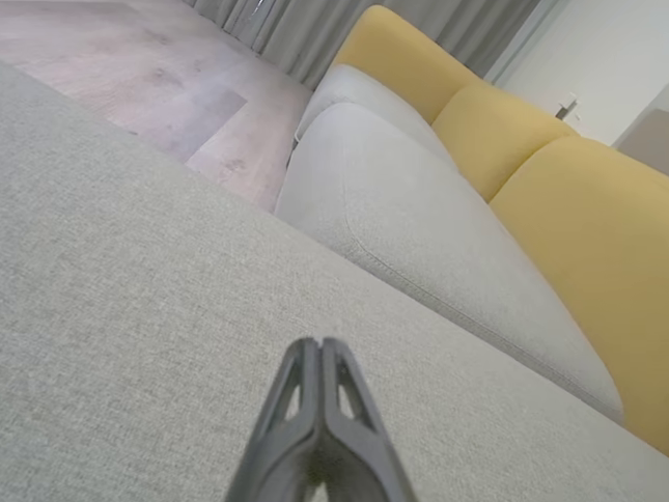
Query: How far back from the lens is the surface at (342,280) in metres? Just the number.
Result: 0.39
Query: Is the surface at (636,391) less than 2 m away from where the picture was taken?
Result: yep
Query: I want to know how far the surface at (510,148) is from the camera. Answer in metres. Just the number.
Result: 1.78
Query: So how far is the surface at (356,126) from the surface at (510,148) in metres? Just the number.
Result: 0.77
Query: camera to the surface at (555,235) distance pls
Answer in metres. Just the number.
Result: 1.29
